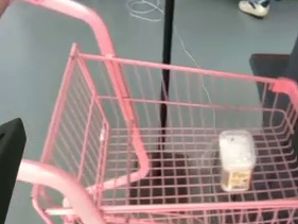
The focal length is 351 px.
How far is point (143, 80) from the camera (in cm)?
189.2
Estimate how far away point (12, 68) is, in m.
1.937
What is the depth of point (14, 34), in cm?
215.4
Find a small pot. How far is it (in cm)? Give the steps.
Position in the image: (236, 159)
Opposite edges: (236, 129), (239, 192)
Size in the image = sqrt((239 - 236)^2 + (192 - 129)^2) = 63 px
Real size: about 11.9 cm
Distance from the camera = focal length * real size / size in the image = 351 * 11.9 / 63 = 66.3 cm
